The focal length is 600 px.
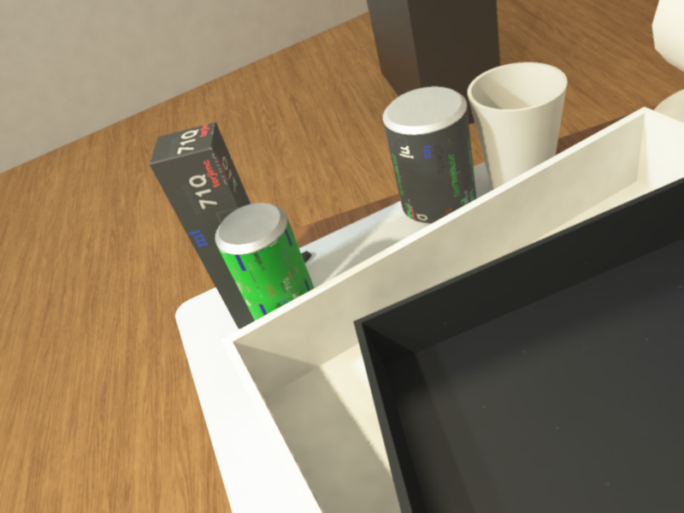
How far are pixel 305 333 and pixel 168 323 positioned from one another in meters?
1.617

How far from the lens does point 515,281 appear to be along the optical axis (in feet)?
1.404

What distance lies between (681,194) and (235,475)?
14.47 inches

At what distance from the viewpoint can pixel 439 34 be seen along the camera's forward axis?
7.008ft

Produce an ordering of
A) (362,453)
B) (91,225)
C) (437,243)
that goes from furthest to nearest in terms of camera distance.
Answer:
(91,225), (437,243), (362,453)

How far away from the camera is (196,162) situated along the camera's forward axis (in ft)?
1.375

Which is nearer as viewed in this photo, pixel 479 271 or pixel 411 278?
pixel 479 271

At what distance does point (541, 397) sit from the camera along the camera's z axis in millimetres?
372

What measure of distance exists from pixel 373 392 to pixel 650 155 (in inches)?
13.36

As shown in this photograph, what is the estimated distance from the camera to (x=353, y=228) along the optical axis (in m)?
0.602

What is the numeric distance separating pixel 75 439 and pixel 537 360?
1.644 meters

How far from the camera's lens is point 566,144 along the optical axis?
0.622 meters

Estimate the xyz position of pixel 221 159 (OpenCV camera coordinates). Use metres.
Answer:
(-0.087, -0.070, 0.430)

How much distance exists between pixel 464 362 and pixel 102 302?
1951 millimetres

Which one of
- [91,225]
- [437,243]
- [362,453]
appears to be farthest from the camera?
[91,225]

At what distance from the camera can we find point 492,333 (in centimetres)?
43.3

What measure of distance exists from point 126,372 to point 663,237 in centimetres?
172.4

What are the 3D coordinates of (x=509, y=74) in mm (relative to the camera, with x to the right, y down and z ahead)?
(157, -171, 563)

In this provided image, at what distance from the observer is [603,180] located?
528 millimetres

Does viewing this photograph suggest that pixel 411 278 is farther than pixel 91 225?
No

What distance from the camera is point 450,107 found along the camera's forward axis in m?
0.516

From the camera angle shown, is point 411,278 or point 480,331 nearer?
point 480,331

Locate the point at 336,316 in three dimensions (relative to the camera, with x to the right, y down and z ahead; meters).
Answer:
(-0.004, 0.046, 0.460)
